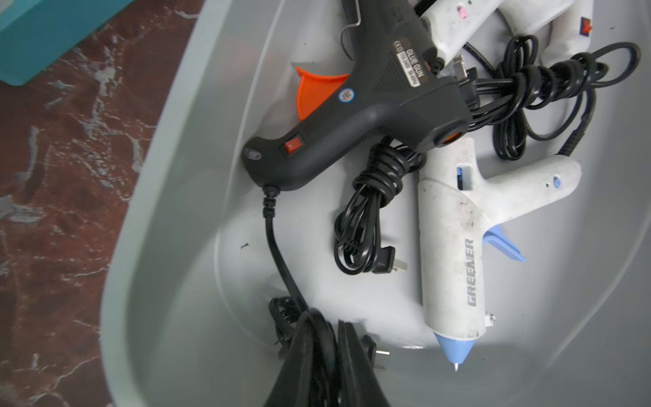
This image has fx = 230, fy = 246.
### If this image were projected onto a see-through screen, is the storage box at 115,282 on the left or right for viewers on the projector's side?
Left.

### Sorting detections by x descending, would the storage box at 115,282 come before or after an object sitting exactly at the image centre?
After.

